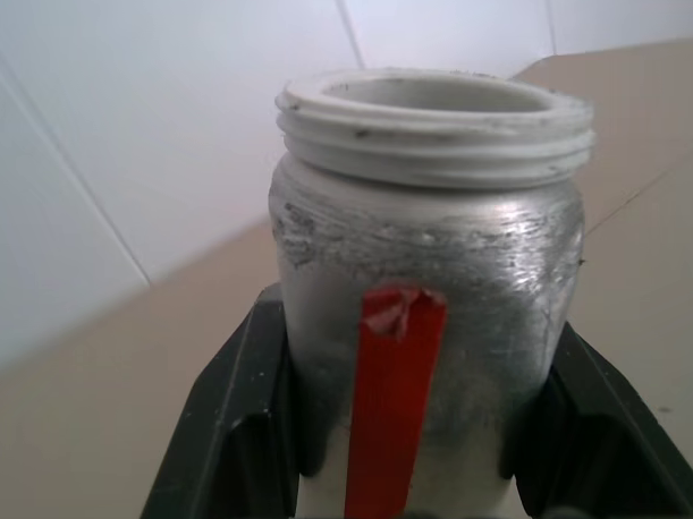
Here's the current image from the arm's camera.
please estimate depth for pixel (x=85, y=161)
Answer:
51.7 centimetres
From the camera's viewpoint, is pixel (x=352, y=65) closer in than pixel (x=428, y=220)? Answer yes or no.
Answer:
no
Pixel (x=93, y=246) or pixel (x=327, y=231): which one is farther away from the camera?
Answer:
pixel (x=93, y=246)
Which is further into the scene, pixel (x=470, y=471) or pixel (x=134, y=232)?
Answer:
pixel (x=134, y=232)
Can you estimate how far pixel (x=327, y=231) is from pixel (x=134, y=232)?
Answer:
56.7 centimetres
How far is pixel (x=93, y=246) away from pixel (x=470, y=471)?
Answer:
57.8 centimetres
